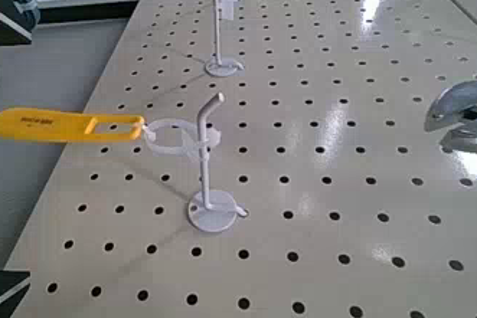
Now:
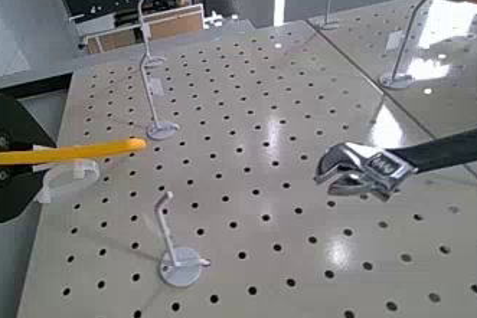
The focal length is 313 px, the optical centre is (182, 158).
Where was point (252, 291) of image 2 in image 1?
[292, 257]
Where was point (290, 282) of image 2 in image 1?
[343, 259]
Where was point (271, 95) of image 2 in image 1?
[361, 50]
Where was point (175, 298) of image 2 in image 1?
[197, 242]
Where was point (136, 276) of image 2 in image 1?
[159, 210]
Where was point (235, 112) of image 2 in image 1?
[312, 62]
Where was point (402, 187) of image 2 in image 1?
out of view
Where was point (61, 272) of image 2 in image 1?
[81, 188]
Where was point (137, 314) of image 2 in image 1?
[151, 248]
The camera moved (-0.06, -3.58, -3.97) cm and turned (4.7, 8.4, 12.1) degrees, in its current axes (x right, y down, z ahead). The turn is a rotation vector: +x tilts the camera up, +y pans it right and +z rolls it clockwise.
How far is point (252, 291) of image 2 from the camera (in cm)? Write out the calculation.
Same point in image 1: (292, 257)
Lens distortion: small
With the camera's turn undone = (292, 257) rotated by (-4.7, -8.4, -12.1) degrees = (265, 260)
Disparity in y = 260 - 291 = -31 px
Pixels from centre = 260 - 158 = 102 px
Depth = (focal length × move down - pixels from centre × move ahead) / disparity = (313 × (-3.58) - 102 × (-3.97)) / (-31) = (-1120.54 - (-404.94)) / (-31) = -715.6 / (-31) = 23.1 cm
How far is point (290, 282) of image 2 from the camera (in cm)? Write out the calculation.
Same point in image 1: (343, 259)
Lens distortion: small
With the camera's turn undone = (343, 259) rotated by (-4.7, -8.4, -12.1) degrees = (311, 250)
Disparity in y = 250 - 282 = -32 px
Pixels from centre = 250 - 158 = 92 px
Depth = (focal length × move down - pixels from centre × move ahead) / disparity = (313 × (-3.58) - 92 × (-3.97)) / (-32) = (-1120.54 - (-365.24)) / (-32) = -755.3 / (-32) = 23.6 cm
